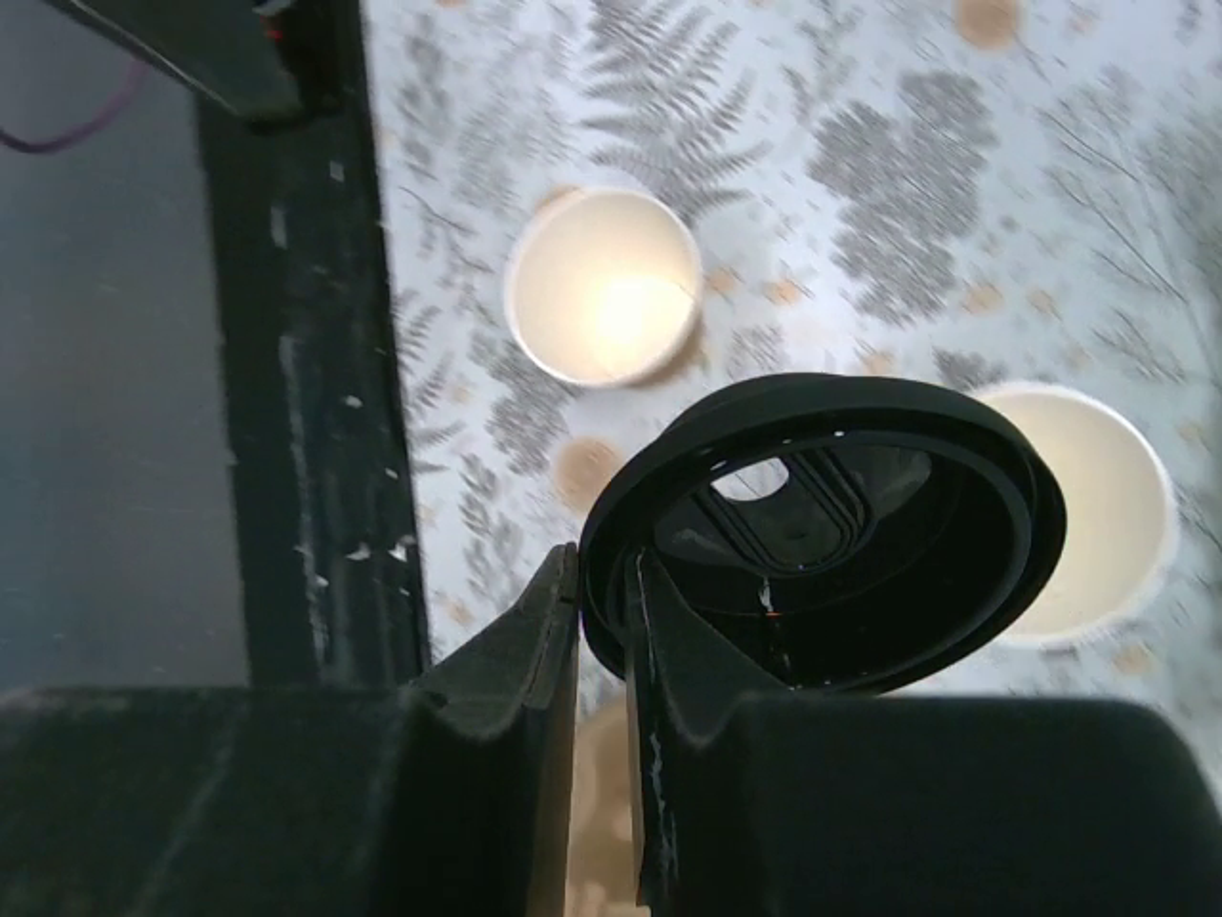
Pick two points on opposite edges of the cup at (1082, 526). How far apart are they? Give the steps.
Real size ≈ 8.3 cm
Edges: (1069, 388), (1094, 637)
Size in pixels = √((1094 - 1069)² + (637 - 388)²) = 250 px
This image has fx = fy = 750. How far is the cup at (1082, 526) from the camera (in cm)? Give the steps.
Distance from the camera = focal length × real size / size in pixels = 750 × 8.3 / 250 = 24.9 cm
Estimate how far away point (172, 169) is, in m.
0.512
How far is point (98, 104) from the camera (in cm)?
53.4
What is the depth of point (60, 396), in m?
0.530
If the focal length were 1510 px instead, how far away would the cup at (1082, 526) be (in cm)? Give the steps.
Distance from the camera = focal length × real size / size in pixels = 1510 × 8.3 / 250 = 50.1 cm
